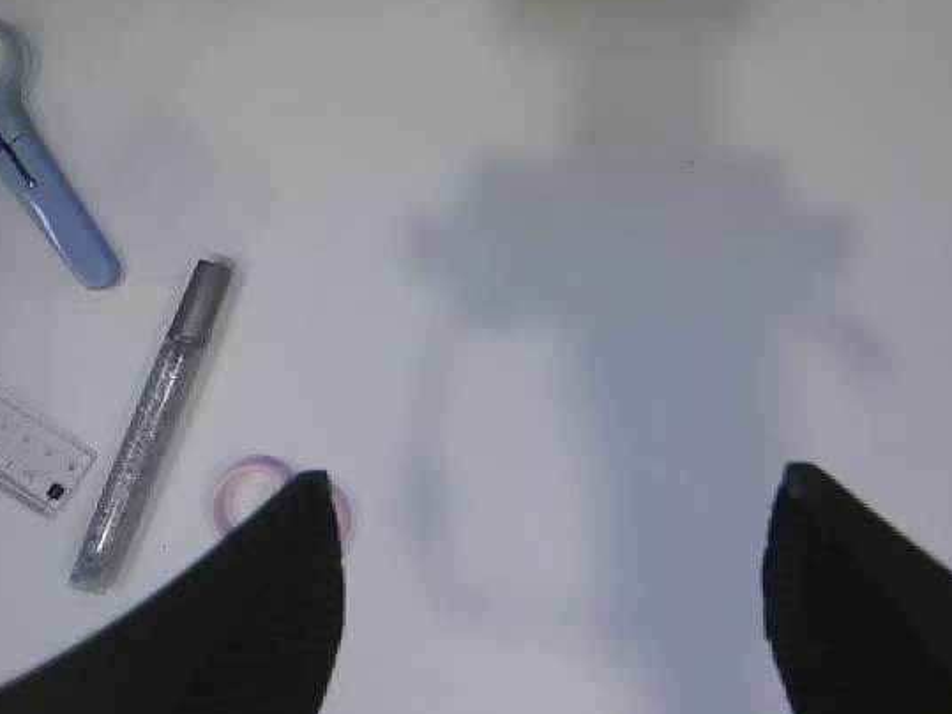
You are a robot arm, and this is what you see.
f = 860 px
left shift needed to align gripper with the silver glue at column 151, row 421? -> yes
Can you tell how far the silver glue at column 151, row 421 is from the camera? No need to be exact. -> 328 mm
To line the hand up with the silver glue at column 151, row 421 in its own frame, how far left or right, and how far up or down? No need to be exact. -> left 146 mm, down 101 mm
